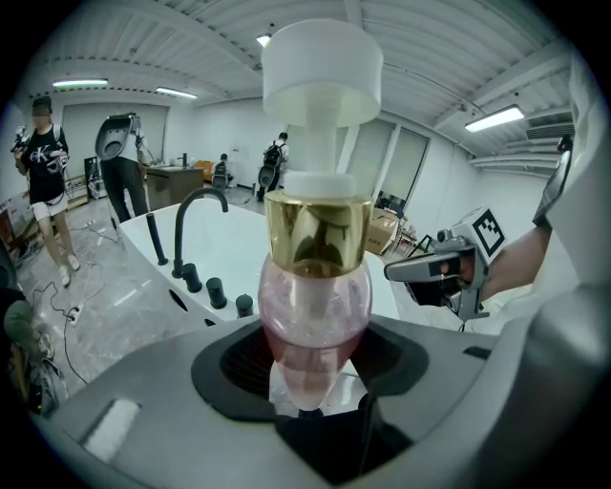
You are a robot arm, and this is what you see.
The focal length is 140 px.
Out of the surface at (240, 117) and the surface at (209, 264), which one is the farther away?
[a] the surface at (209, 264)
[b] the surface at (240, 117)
b
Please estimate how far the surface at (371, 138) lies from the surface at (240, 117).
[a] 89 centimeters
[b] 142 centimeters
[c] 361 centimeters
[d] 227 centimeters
c
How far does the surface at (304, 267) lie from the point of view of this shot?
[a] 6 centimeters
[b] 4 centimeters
a
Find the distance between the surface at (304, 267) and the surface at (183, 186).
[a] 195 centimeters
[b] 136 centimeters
a
